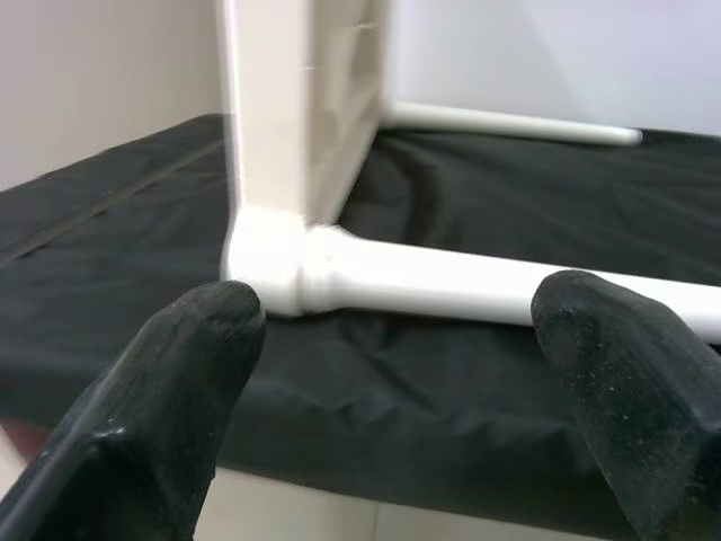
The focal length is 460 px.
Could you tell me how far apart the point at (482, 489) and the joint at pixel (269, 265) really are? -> 13.5 cm.
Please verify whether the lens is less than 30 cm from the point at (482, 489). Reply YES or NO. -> YES.
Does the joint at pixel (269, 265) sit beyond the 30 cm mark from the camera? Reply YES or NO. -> NO.
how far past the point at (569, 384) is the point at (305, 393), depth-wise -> 10.5 cm.
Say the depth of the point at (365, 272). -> 22.1 cm.
